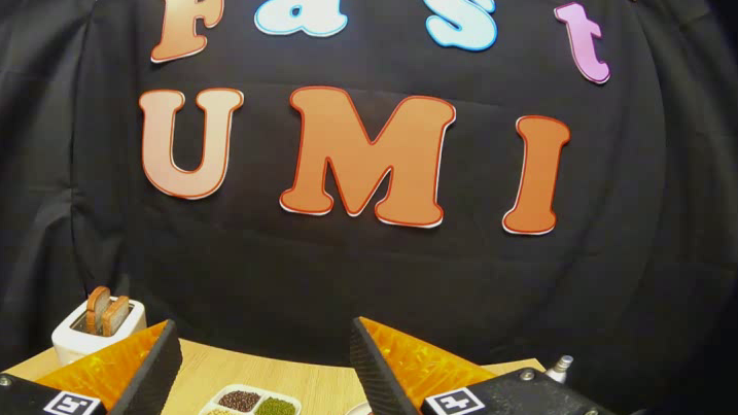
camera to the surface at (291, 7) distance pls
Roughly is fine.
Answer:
roughly 0.67 meters
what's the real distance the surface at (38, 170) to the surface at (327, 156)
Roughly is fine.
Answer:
roughly 0.78 meters
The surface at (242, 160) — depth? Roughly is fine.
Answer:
roughly 0.72 meters
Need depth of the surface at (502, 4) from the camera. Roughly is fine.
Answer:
roughly 0.67 meters
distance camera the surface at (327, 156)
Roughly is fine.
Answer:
roughly 0.72 meters
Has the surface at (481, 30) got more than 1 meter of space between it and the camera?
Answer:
no
